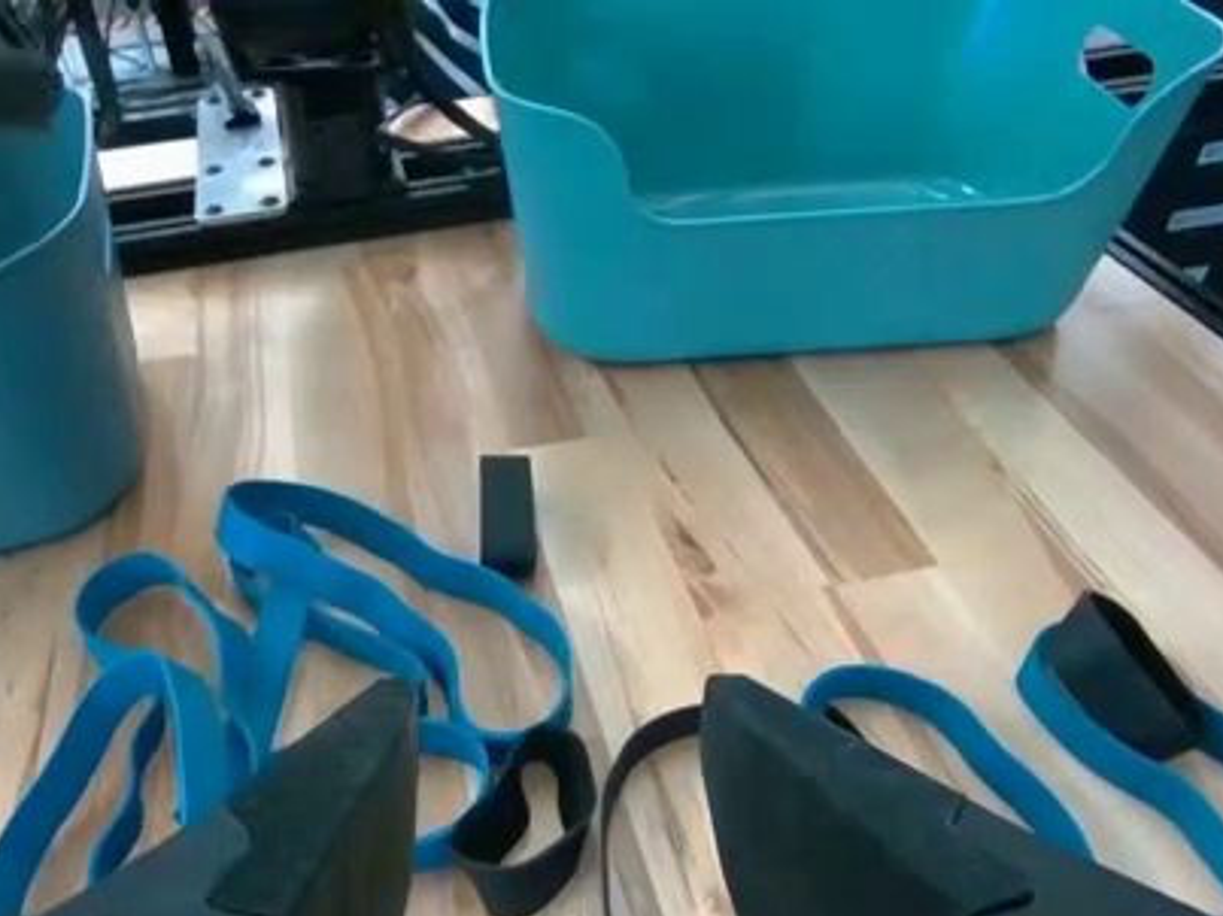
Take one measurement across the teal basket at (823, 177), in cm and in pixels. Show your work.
Actual size ≈ 24.1 cm
Edges: (511, 180), (1142, 180)
Size in the image = 1142 - 511 = 631 px
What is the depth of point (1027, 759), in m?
0.284
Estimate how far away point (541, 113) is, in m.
0.355
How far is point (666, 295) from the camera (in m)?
0.401
